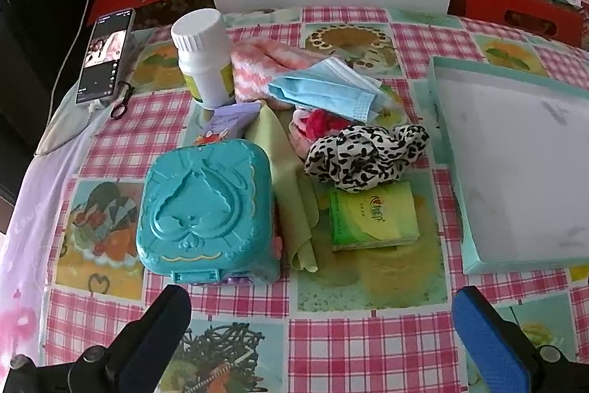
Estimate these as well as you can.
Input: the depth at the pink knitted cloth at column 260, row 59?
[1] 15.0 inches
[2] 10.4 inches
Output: 2
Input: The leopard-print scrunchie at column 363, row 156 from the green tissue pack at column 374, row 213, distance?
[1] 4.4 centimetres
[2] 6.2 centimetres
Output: 1
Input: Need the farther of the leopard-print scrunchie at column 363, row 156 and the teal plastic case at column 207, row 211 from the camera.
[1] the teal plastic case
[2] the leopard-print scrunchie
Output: 2
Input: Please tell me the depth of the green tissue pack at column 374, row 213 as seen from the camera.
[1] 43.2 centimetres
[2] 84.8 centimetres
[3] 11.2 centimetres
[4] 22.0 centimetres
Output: 4
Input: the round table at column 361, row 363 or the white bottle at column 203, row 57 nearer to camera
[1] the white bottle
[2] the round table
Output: 2
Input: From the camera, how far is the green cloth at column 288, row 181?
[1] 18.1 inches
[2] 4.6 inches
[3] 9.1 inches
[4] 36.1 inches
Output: 3
